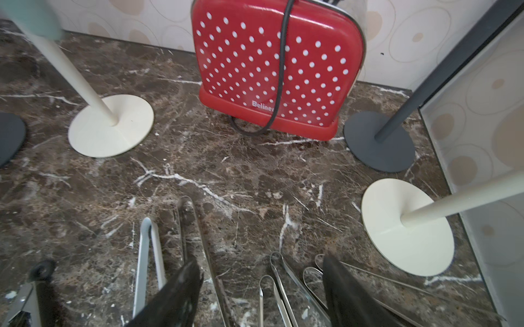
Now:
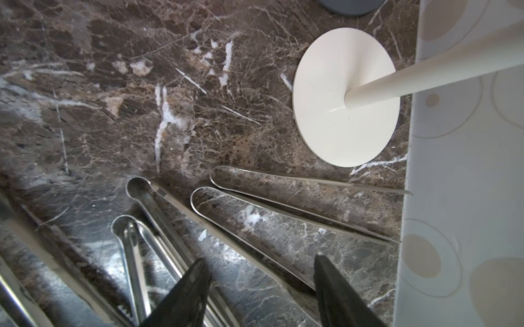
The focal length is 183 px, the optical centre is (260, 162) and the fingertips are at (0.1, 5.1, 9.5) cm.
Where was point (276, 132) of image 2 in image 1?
[354, 238]
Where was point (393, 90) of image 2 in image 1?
[437, 212]
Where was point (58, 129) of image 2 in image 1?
[236, 222]
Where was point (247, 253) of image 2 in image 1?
out of view
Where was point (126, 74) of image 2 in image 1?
[270, 198]
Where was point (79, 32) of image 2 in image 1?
[254, 179]
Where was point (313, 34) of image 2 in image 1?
[368, 181]
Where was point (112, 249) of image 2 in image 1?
[245, 307]
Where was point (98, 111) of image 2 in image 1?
[255, 215]
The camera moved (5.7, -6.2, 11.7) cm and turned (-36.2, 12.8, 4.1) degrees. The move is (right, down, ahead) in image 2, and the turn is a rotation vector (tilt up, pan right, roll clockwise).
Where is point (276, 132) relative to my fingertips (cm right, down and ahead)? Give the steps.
In image 1: (354, 238)
Lens distortion: small
Corrected for the turn = (354, 238) rotated by (36.2, -12.8, -4.1) degrees = (304, 111)
Shift in x = 304 − 276 = 28 px
Pixels from centre = 304 − 260 = 44 px
Depth = (focal length × move right − pixels from centre × move ahead) / shift = (183 × 5.7 − 44 × 11.7) / 28 = (1043.1 − 514.8) / 28 = 528.3 / 28 = 18.9 cm
Right of the camera ≈ 1.6 cm
Down from the camera ≈ -2.9 cm
Offset = (right, down, depth) − fingertips = (1.6, -2.9, 18.9) − (0.1, 5.1, 9.5) = (1.5, -8.0, 9.4) cm
Would the fingertips close on that exact spot? no
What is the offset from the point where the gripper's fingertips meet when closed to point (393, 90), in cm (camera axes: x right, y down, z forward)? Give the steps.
In image 1: (437, 212)
Lens distortion: small, but non-square pixels can throw off triangulation
Depth ≈ 15.0 cm
Right of the camera ≈ 10.9 cm
Down from the camera ≈ -5.5 cm
Offset = (right, down, depth) − fingertips = (10.9, -5.5, 15.0) − (0.1, 5.1, 9.5) = (10.8, -10.6, 5.5) cm
Would the fingertips close on that exact spot? no
